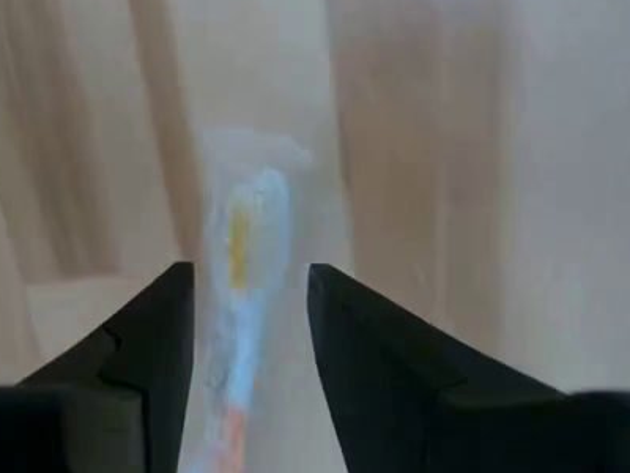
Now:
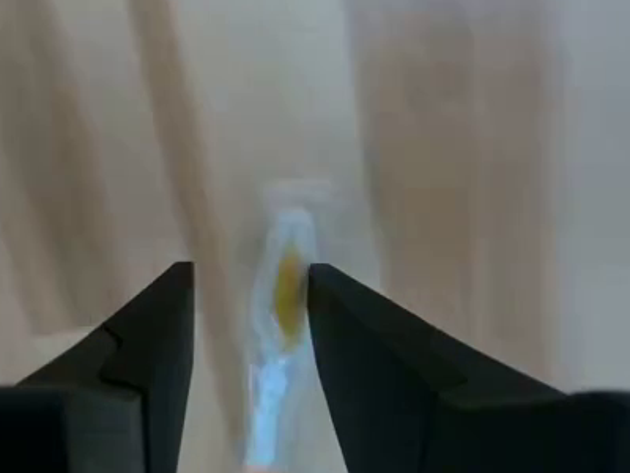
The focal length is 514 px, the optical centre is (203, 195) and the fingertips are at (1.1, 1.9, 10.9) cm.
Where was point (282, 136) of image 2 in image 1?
[259, 98]
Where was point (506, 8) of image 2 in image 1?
[473, 1]
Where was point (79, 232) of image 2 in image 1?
[68, 186]
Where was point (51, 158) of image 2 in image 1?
[46, 118]
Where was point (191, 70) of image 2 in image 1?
[178, 38]
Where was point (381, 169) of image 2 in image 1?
[352, 137]
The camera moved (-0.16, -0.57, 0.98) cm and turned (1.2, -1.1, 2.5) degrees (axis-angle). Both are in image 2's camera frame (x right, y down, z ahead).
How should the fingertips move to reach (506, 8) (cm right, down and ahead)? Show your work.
Same point in image 1: (473, 1)
Lens distortion: small
Without the rotation = (473, 1) rotated by (-1.2, 1.1, -2.5) degrees = (475, 0)
Parallax in x = 475 − 506 = -31 px
Pixels from centre = 475 − 203 = 272 px
Depth = (focal length × move right − pixels from centre × move ahead) / parallax = (514 × (-0.16) − 272 × 0.98) / (-31) = (-82.24 − 266.56) / (-31) = -348.8 / (-31) = 11.3 cm
Right of the camera = (x − centre x) × depth / focal length = (506 − 203) × 11.3 / 514 = 6.7 cm
Down from the camera = (y − centre y) × depth / focal length = (8 − 195) × 11.3 / 514 = -4.1 cm
Offset = (right, down, depth) − fingertips = (6.7, -4.1, 11.3) − (1.1, 1.9, 10.9) = (5.6, -6.0, 0.4) cm
Is that point where the fingertips would close? no
